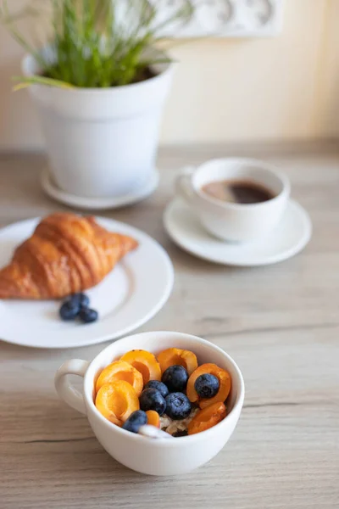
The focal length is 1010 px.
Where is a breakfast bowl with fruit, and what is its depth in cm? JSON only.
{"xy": [158, 399], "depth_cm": 75.2}
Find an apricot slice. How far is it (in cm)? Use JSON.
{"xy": [120, 375], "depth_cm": 77.0}
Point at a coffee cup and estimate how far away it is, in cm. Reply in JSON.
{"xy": [231, 211], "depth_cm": 98.6}
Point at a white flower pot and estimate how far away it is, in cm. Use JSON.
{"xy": [102, 133], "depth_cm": 102.7}
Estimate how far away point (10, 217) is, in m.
1.069
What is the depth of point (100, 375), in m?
0.763
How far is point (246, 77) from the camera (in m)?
1.188
